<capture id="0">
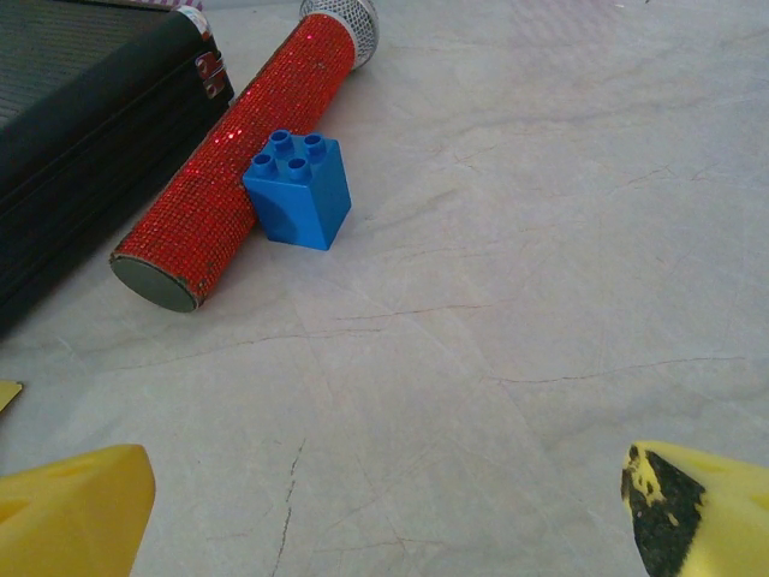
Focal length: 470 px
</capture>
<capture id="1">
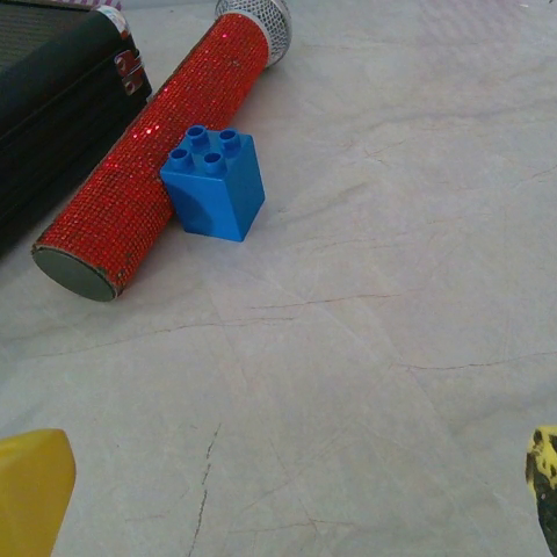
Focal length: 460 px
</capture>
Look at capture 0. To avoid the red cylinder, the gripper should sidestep right.
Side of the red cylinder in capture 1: left.
